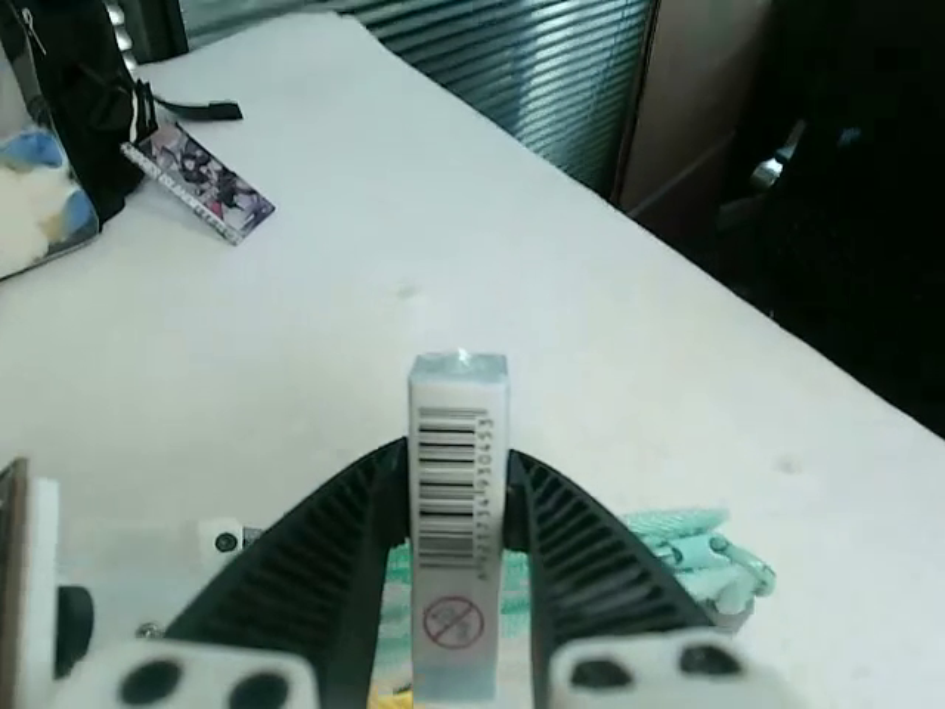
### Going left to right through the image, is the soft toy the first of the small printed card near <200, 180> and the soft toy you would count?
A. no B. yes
B

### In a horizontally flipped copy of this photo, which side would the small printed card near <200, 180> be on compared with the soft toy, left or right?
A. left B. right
A

